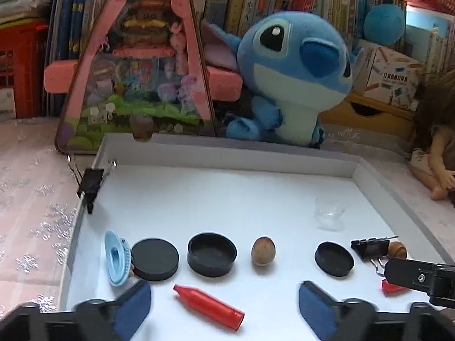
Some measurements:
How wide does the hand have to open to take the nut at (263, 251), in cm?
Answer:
1.8 cm
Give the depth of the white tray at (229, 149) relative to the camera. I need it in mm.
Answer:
314 mm
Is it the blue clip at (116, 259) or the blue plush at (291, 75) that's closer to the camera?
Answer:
The blue clip
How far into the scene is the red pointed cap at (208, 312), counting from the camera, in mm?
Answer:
173 mm
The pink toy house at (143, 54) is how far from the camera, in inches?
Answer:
10.9 in
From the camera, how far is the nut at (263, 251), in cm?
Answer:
21.4 cm
